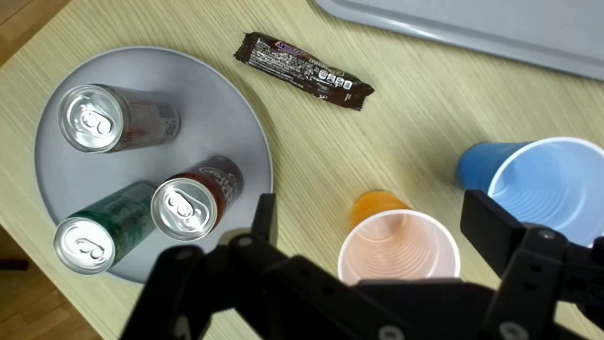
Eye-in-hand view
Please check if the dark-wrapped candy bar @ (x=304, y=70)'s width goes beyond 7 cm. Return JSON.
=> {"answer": false}
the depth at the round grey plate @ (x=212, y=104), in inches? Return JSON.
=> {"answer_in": 14.3}
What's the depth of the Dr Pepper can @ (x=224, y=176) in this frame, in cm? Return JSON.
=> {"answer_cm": 32.1}
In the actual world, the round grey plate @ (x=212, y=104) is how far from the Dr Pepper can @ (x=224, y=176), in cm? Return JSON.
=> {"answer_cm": 9.0}
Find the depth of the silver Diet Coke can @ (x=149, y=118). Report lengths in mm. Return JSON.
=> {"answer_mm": 305}
